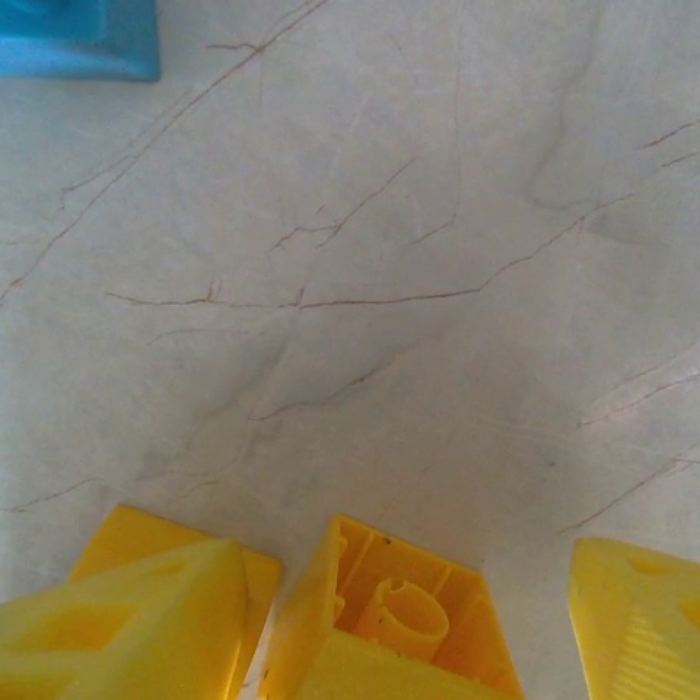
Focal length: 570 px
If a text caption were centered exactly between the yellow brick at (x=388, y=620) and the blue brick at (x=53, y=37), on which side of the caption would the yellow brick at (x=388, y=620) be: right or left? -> right
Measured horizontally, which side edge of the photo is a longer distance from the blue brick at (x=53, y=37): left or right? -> right
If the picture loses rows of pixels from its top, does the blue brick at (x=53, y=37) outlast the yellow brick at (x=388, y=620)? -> no
